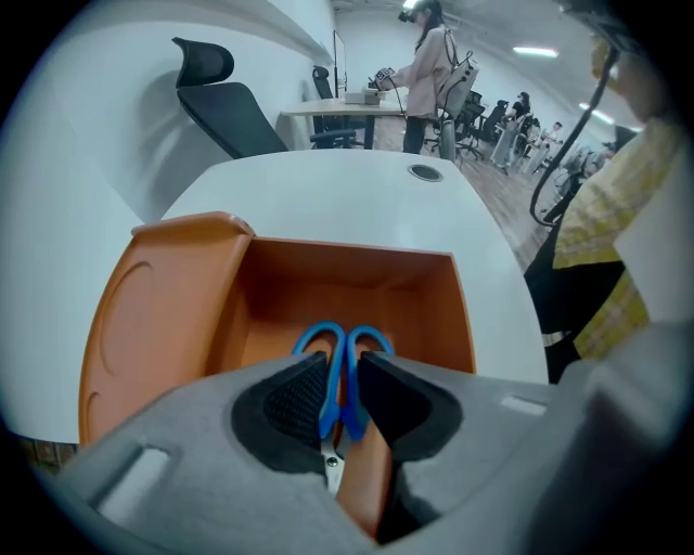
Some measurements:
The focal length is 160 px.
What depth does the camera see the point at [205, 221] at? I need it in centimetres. 7.8 centimetres
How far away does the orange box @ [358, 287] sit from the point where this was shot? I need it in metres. 0.140 metres
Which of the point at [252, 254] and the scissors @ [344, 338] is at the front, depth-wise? the point at [252, 254]
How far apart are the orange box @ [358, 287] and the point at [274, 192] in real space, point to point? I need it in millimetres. 196 millimetres
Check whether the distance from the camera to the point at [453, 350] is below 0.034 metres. no
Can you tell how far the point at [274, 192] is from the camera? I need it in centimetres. 21.9 centimetres
